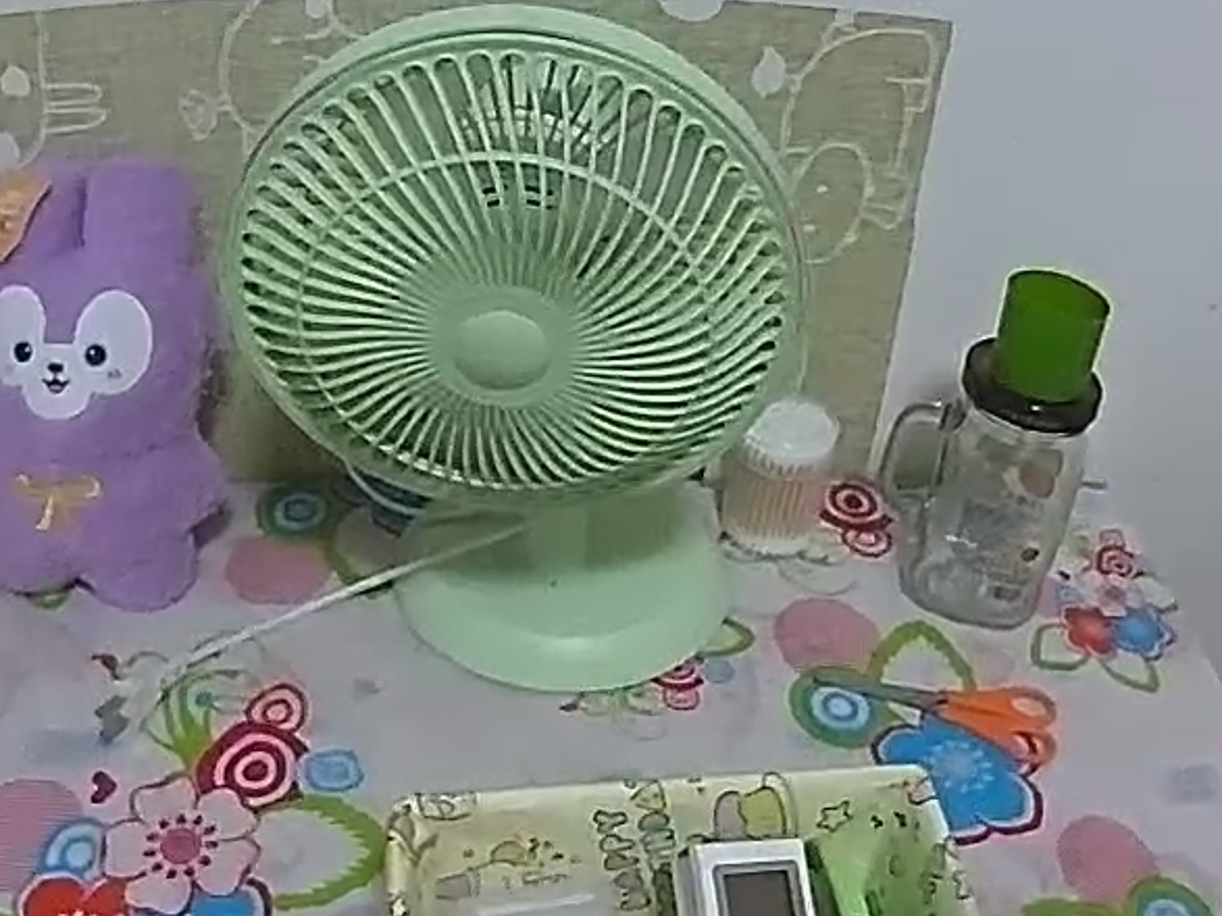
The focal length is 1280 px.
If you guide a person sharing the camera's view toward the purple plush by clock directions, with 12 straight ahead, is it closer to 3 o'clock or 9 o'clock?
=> 9 o'clock.
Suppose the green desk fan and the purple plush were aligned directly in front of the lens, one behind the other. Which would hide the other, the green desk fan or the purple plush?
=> The green desk fan.
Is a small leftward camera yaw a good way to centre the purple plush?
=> Yes.
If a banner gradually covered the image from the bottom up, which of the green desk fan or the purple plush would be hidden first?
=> The purple plush.
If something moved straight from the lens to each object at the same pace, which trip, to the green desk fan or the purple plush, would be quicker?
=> The green desk fan.
